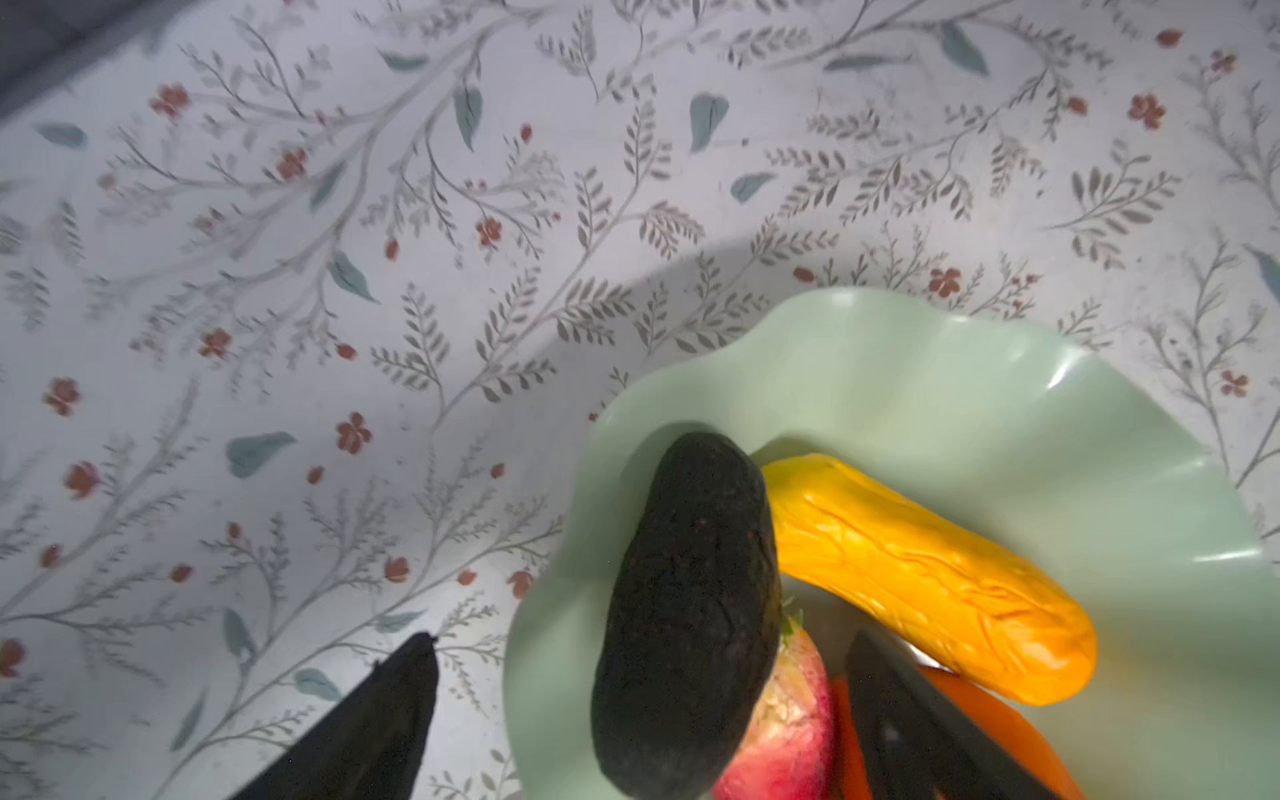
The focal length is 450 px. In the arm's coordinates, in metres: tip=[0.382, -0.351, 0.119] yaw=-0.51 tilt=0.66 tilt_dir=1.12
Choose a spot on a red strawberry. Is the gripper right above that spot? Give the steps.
Red strawberry: pixel (780, 768)
Going straight down, the gripper lands at: (640, 630)
Gap right in the image ≈ 0.040 m
Gap up in the image ≈ -0.043 m
Image right, in the arm's axes = (cos(yaw), sin(yaw)) = (cos(-0.51), sin(-0.51)) = (0.873, -0.488)
Image up, in the arm's axes = (-sin(yaw), cos(yaw)) = (0.488, 0.873)
Move = gap right * image right + gap up * image up = 0.040 * (0.873, -0.488) + (-0.043) * (0.488, 0.873) = (0.014, -0.057) m
Target = tip + move = (0.382, -0.351) + (0.014, -0.057) = (0.396, -0.408) m
Length of the move = sqrt(0.014^2 + (-0.057)^2) = 0.059 m
Lined up (within 0.02 m)? 0.059 >= 0.02, so no
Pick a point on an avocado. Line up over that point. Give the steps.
Avocado: pixel (695, 607)
Going straight down, the gripper lands at: (640, 630)
Gap right in the image ≈ 0.014 m
Gap up in the image ≈ 0.006 m
Image right, in the arm's axes = (cos(yaw), sin(yaw)) = (cos(-0.51), sin(-0.51)) = (0.873, -0.488)
Image up, in the arm's axes = (-sin(yaw), cos(yaw)) = (0.488, 0.873)
Move = gap right * image right + gap up * image up = 0.014 * (0.873, -0.488) + 0.006 * (0.488, 0.873) = (0.015, -0.002) m
Target = tip + move = (0.382, -0.351) + (0.015, -0.002) = (0.397, -0.353) m
Length of the move = sqrt(0.015^2 + (-0.002)^2) = 0.015 m
Lined up before moving (within 0.02 m)? 0.015 < 0.02, so yes
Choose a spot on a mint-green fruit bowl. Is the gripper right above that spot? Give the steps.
Mint-green fruit bowl: pixel (989, 418)
Going straight down, the gripper lands at: (640, 630)
Gap right in the image ≈ 0.119 m
Gap up in the image ≈ 0.055 m
Image right, in the arm's axes = (cos(yaw), sin(yaw)) = (cos(-0.51), sin(-0.51)) = (0.873, -0.488)
Image up, in the arm's axes = (-sin(yaw), cos(yaw)) = (0.488, 0.873)
Move = gap right * image right + gap up * image up = 0.119 * (0.873, -0.488) + 0.055 * (0.488, 0.873) = (0.131, -0.010) m
Target = tip + move = (0.382, -0.351) + (0.131, -0.010) = (0.513, -0.361) m
Length of the move = sqrt(0.131^2 + (-0.010)^2) = 0.131 m
Lined up (within 0.02 m)? 0.131 >= 0.02, so no
